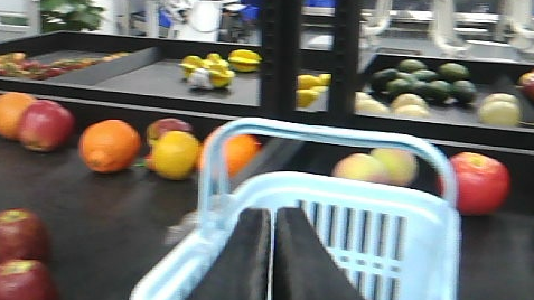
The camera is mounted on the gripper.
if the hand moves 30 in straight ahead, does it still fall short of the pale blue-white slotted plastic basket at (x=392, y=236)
no
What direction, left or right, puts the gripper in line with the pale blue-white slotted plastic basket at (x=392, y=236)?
right
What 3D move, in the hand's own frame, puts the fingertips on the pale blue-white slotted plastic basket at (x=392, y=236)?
right: 4.7 in; down: 9.1 in; forward: 13.6 in
